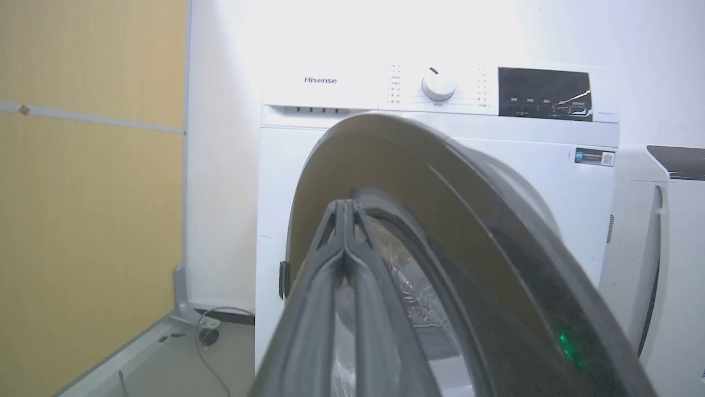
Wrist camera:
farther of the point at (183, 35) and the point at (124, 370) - the point at (183, 35)
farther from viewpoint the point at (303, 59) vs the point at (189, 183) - the point at (189, 183)
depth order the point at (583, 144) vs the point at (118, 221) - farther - the point at (118, 221)
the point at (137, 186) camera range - 83.9 centimeters
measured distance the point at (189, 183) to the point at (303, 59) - 81.8 centimeters
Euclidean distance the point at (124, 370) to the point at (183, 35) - 116.5 centimeters
